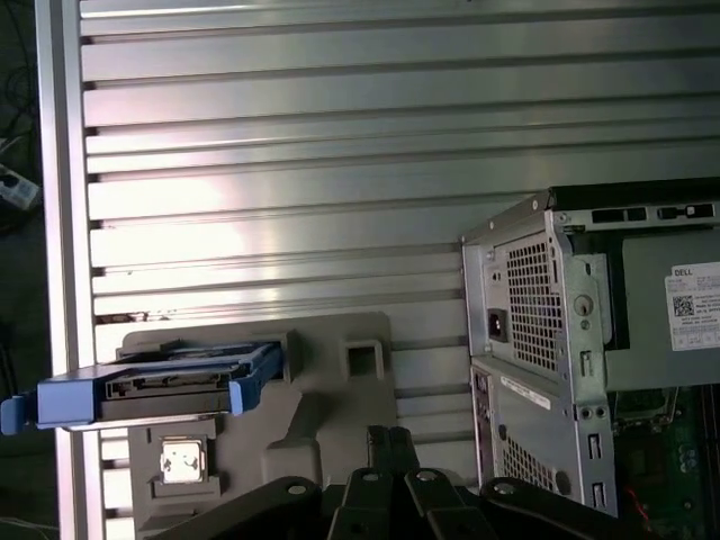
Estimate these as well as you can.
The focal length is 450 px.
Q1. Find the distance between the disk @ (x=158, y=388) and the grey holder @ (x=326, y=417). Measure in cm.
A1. 17.7 centimeters

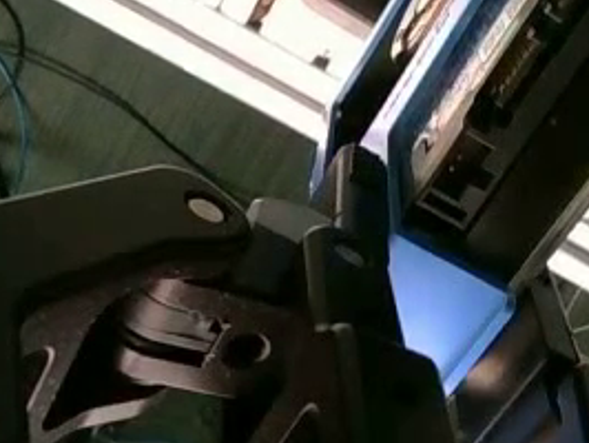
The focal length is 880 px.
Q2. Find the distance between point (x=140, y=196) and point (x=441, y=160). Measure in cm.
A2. 5.5 centimeters

